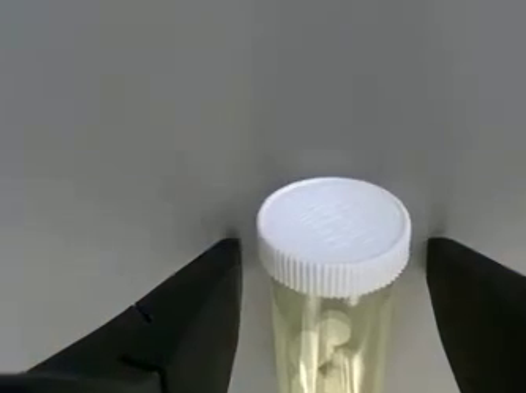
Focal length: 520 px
Q: How far left/right, up/down and in/out from the fingertips is the pale yellow-green bottle? Report lengths in mm.
A: 5 millimeters to the left / 17 millimeters up / 14 millimeters back.
